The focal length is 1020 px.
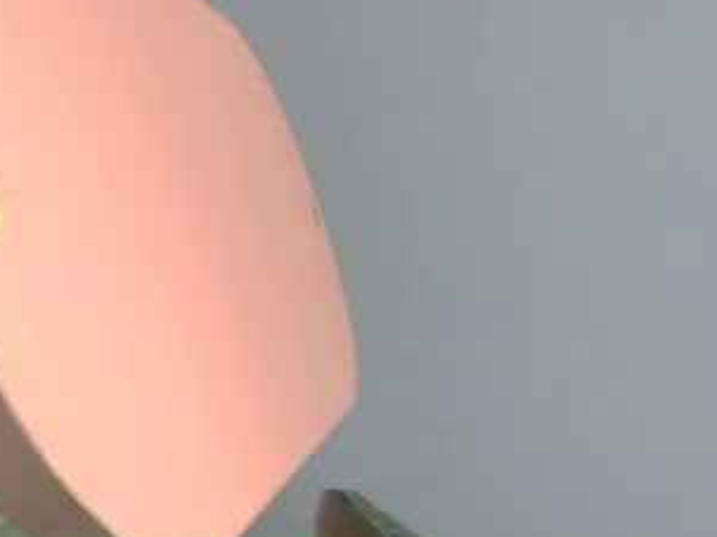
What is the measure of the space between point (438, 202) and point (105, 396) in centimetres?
52.3

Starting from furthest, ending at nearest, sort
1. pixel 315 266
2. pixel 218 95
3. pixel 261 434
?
1. pixel 315 266
2. pixel 218 95
3. pixel 261 434

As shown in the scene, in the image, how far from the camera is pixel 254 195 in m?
0.390

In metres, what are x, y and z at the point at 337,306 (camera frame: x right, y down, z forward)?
(-0.012, 0.019, 0.504)

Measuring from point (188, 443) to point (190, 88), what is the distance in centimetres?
15.2

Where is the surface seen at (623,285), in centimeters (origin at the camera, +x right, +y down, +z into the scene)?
(17.2, 1.4, 73.6)

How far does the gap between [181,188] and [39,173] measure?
0.095 metres

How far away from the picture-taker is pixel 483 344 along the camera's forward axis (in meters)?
0.754

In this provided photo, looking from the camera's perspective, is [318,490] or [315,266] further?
[318,490]

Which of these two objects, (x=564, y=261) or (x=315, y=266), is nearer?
(x=315, y=266)

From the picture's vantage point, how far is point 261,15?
642mm

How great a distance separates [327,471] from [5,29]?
25.00 inches

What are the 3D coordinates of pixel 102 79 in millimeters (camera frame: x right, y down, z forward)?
(-65, -48, 256)

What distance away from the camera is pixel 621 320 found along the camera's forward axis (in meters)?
0.748

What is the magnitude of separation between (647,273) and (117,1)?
515mm

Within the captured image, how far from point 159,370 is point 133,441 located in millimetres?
30

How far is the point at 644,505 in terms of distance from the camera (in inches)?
32.47

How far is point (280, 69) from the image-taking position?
65.8 cm

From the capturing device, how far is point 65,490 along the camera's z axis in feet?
0.548

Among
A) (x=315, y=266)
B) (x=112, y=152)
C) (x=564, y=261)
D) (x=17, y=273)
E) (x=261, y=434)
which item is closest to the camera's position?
(x=17, y=273)

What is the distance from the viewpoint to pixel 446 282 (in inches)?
28.73

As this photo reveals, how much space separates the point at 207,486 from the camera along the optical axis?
0.232 meters

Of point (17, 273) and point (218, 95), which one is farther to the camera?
point (218, 95)
